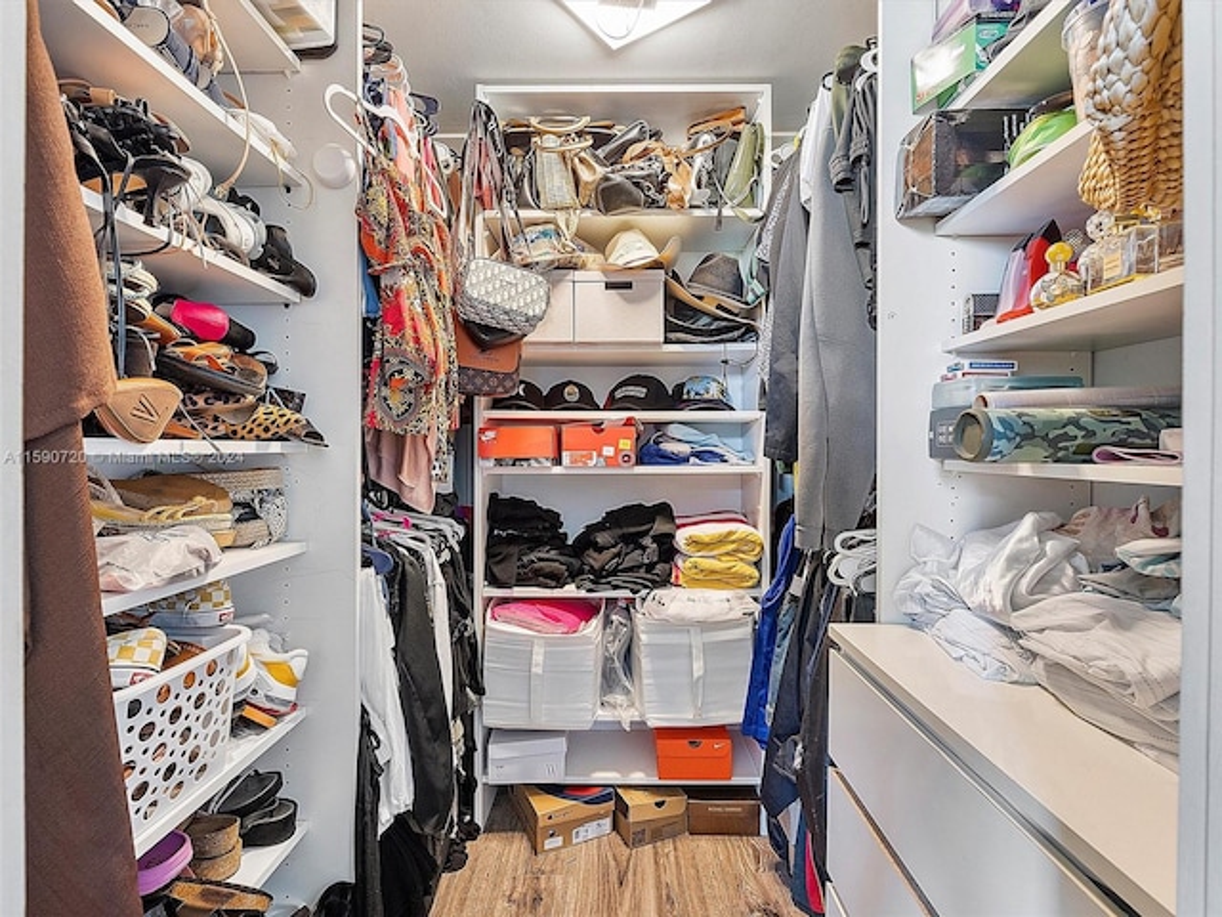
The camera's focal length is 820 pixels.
Next: overall length of the handbag located at column 491, row 274. Measure in cm.
Answer:
That's around 55 cm.
Determine the distance from the handbag located at column 491, row 274 to the sandal located at column 262, row 426. Measure in cm.
Answer:
I get 79 cm.
Find the depth of the handbag located at column 491, row 274. Measure in cm.
Answer:
It's 195 cm away.
